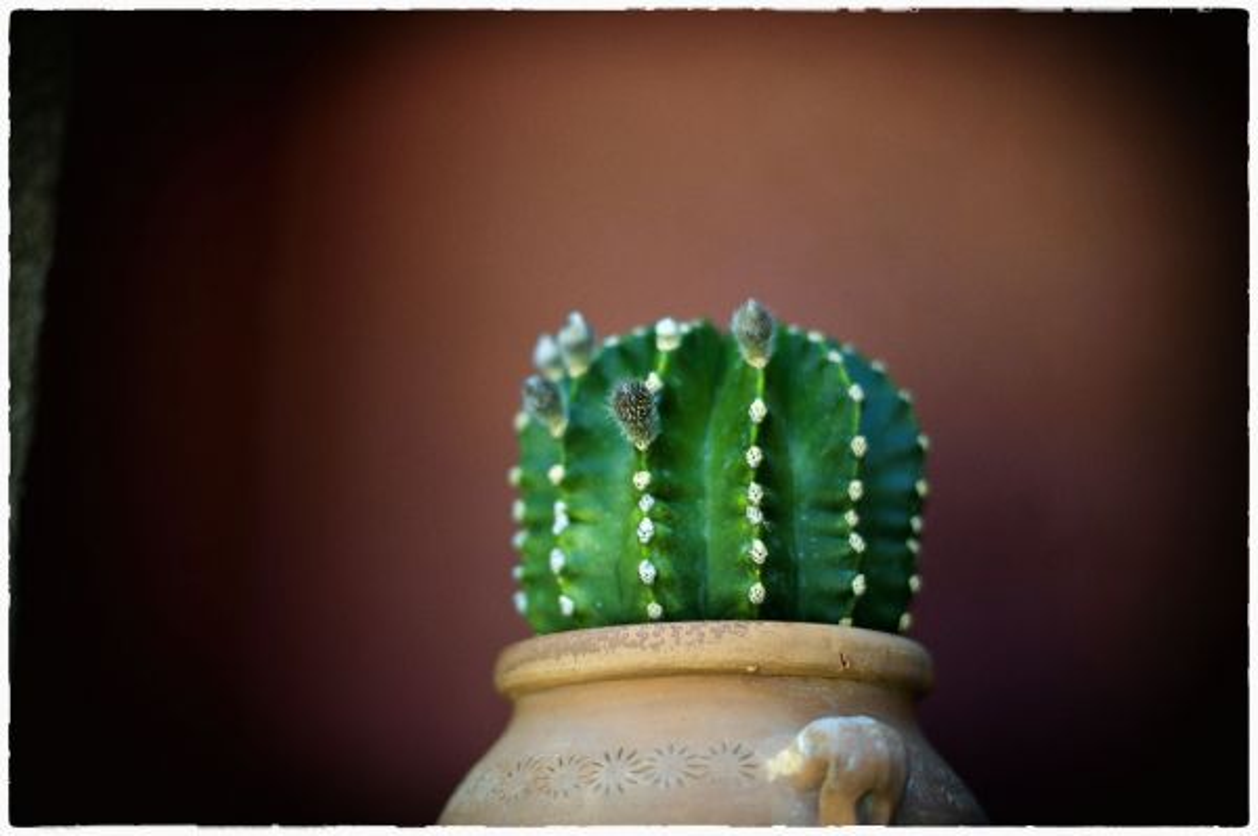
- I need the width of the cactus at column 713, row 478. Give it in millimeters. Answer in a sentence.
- From the image, the width of the cactus at column 713, row 478 is estimated at 123 mm.
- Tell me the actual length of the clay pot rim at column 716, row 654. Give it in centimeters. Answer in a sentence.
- The overall length of the clay pot rim at column 716, row 654 works out to 12.4 cm.
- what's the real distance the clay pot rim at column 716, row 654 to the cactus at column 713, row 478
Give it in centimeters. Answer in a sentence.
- Measured in 3D, the distance from the clay pot rim at column 716, row 654 to the cactus at column 713, row 478 is 5.6 cm.
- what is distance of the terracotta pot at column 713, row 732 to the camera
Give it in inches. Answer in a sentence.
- Looking through the camera, the terracotta pot at column 713, row 732 is about 27.7 in away.
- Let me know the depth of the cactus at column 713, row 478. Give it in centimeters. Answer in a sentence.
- Along the camera's viewing axis, the cactus at column 713, row 478 is 73.8 cm out.
